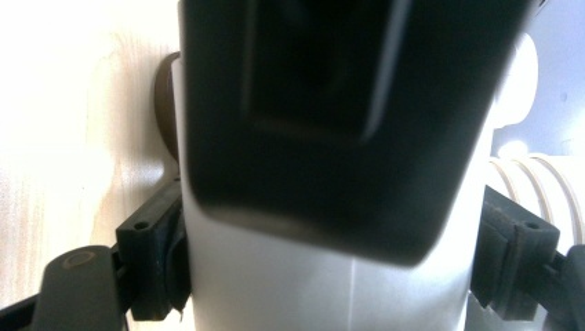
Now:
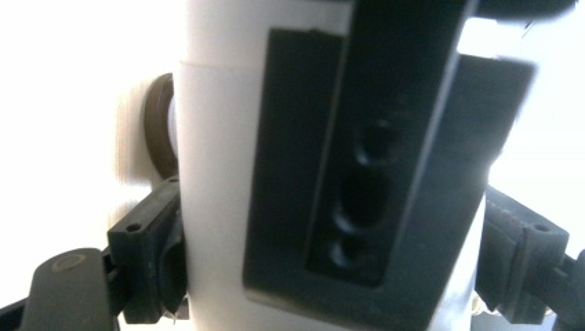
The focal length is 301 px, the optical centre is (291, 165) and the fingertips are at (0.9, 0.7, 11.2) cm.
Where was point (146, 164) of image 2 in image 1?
[157, 143]
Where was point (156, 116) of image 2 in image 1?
[166, 94]
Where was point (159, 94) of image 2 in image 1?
[168, 70]
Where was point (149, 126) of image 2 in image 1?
[160, 101]
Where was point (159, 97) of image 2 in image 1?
[169, 74]
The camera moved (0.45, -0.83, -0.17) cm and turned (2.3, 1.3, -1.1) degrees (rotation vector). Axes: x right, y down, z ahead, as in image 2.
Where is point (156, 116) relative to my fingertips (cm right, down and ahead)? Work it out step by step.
Same point in image 1: (166, 94)
Lens distortion: small
Corrected for the turn = (166, 94) rotated by (-2.3, -1.3, 1.1) degrees = (160, 104)
Parallax in y = 104 − 116 = -12 px
Pixels from centre = 104 − 165 = -61 px
Depth = (focal length × move down − pixels from centre × move ahead) / parallax = (301 × (-0.83) − (-61) × (-0.17)) / (-12) = (-249.83 − 10.37) / (-12) = -260.2 / (-12) = 21.7 cm
Right of the camera = (x − centre x) × depth / focal length = (156 − 291) × 21.7 / 301 = -9.7 cm
Down from the camera = (y − centre y) × depth / focal length = (116 − 165) × 21.7 / 301 = -3.5 cm
From the fingertips = (right, down, depth) − fingertips = (-9.7, -3.5, 21.7) − (0.9, 0.7, 11.2) = (-10.6, -4.2, 10.5) cm
If I closed now, would that point be between the fingertips? no
